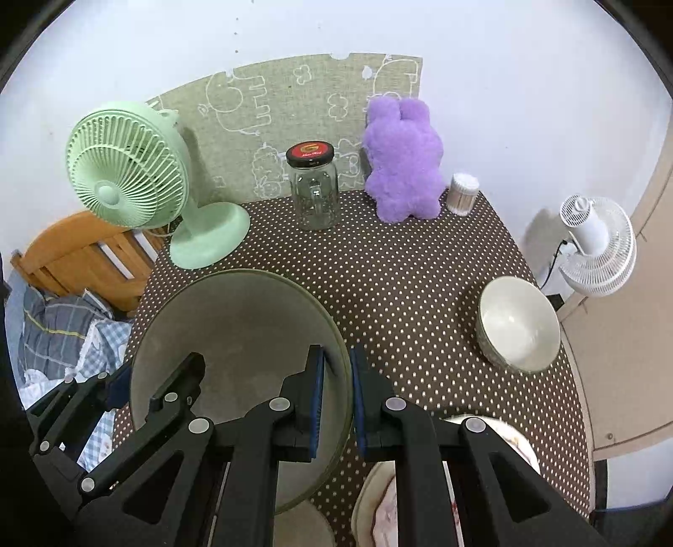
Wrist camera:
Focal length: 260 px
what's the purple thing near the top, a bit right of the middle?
a fuzzy purple plush toy
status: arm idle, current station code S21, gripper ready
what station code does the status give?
station code S21
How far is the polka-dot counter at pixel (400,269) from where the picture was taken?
37.7 cm
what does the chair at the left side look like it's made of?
it looks like it's made of wood.
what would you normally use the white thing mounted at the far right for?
it's a fan, used to blow air and keep people cool.
